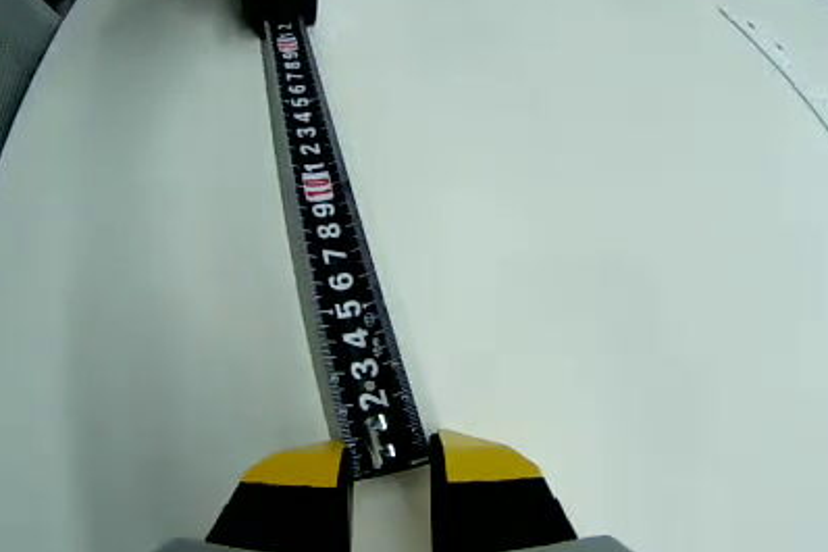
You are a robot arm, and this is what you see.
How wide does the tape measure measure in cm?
The tape measure has a width of 2.7 cm.
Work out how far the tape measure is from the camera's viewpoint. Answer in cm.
The distance from the camera to the tape measure is 13.2 cm.
